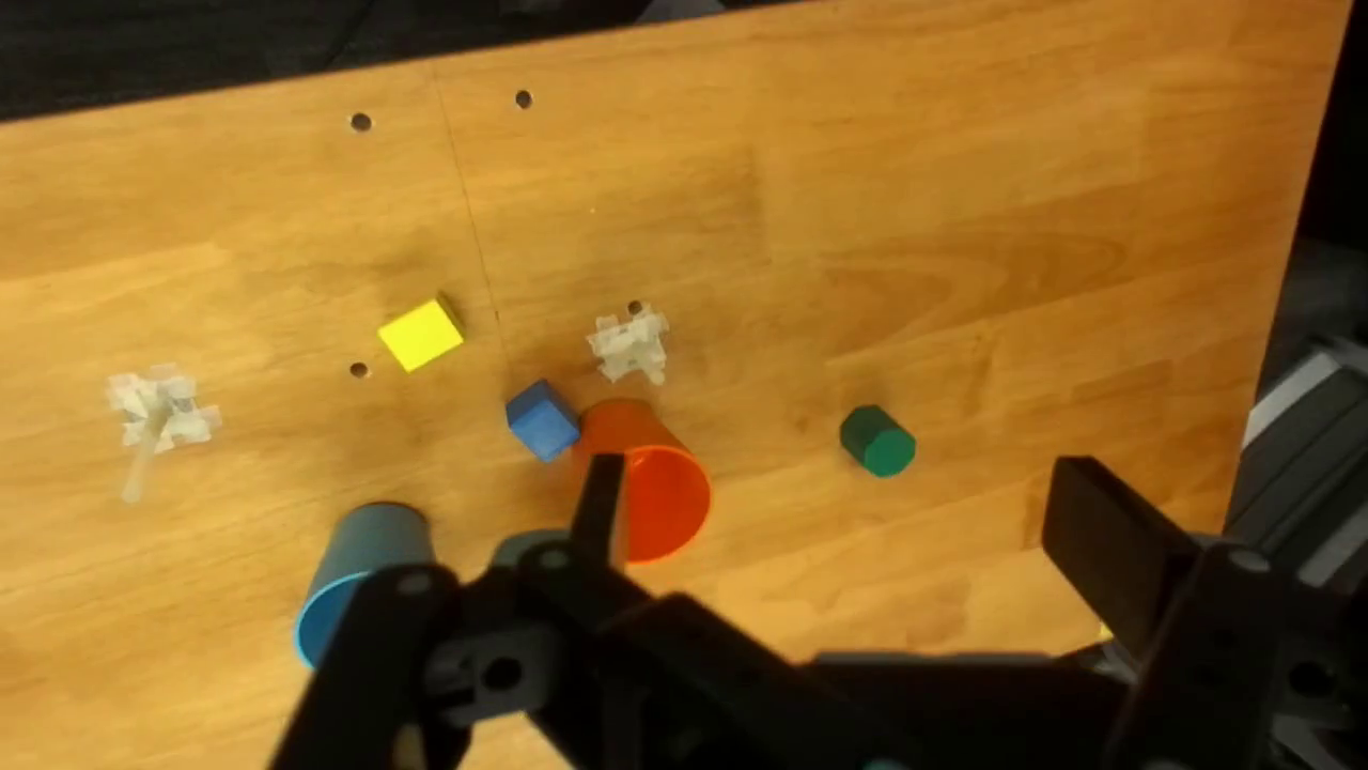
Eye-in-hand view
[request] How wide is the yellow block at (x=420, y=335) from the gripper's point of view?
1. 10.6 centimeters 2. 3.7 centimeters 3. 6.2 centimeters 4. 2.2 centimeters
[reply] 2
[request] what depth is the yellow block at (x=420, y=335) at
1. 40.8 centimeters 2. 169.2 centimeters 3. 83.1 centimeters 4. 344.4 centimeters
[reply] 1
